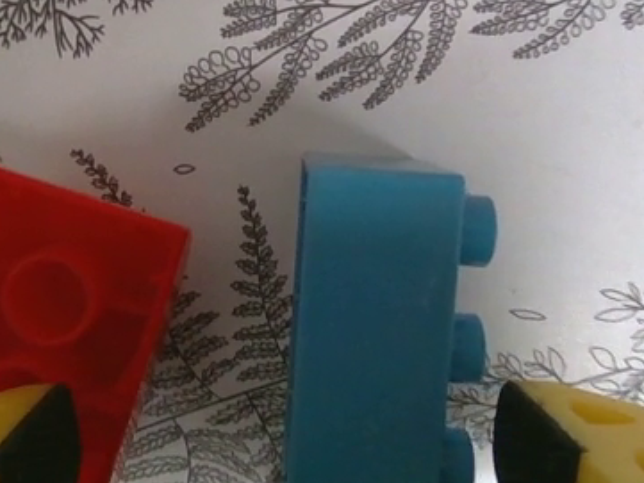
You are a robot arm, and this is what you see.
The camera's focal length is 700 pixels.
> Suppose the blue lego at 382,357 stays put and the red lego at 45,319 gets nudged away from it. Seen from the camera, does the red lego at 45,319 slide right or left?
left
> If a robot mixed up left and right and fetched what it thought was the left one of the red lego at 45,319 and the blue lego at 382,357 in this image, which would it bring, the blue lego at 382,357 or the red lego at 45,319?
the blue lego
